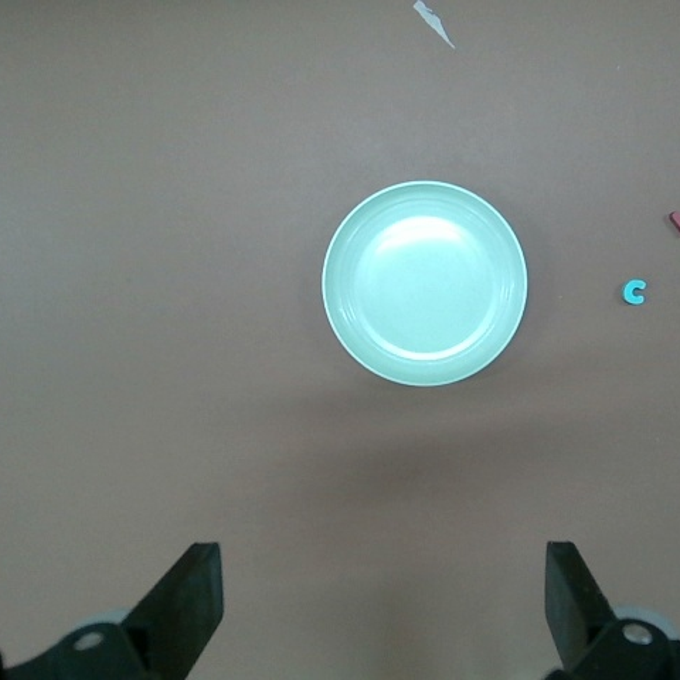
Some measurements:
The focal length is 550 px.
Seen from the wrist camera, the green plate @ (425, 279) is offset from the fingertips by 1.6 cm right.
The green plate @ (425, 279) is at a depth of 54.9 cm.
